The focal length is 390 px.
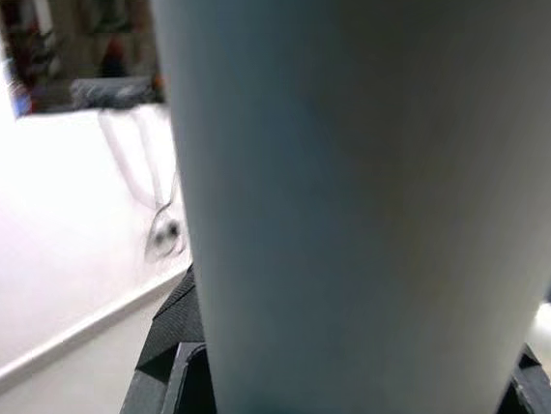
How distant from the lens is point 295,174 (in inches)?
2.01

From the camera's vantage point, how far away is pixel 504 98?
4.5 centimetres

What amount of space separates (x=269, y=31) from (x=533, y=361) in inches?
3.07

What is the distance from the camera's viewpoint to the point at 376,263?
0.173 ft

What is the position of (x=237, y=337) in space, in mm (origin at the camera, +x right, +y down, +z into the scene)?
(-6, 21, 65)

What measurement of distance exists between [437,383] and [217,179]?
0.05 m

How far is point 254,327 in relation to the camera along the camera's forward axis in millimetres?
62

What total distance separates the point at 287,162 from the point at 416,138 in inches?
0.62

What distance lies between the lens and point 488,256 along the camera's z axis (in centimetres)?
5.2

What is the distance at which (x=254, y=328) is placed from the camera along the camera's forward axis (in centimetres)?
6.2

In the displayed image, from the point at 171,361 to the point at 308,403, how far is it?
0.086ft

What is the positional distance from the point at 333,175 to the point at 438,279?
2.0 centimetres

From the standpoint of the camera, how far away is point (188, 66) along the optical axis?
5.1 cm

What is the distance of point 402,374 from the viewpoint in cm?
6.0

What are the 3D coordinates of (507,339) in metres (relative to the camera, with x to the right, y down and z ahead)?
(0.037, 0.021, 0.063)

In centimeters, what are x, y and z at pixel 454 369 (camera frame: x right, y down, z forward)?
(2.8, 2.5, 6.1)

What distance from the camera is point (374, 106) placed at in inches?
1.80

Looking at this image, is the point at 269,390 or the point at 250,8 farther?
the point at 269,390
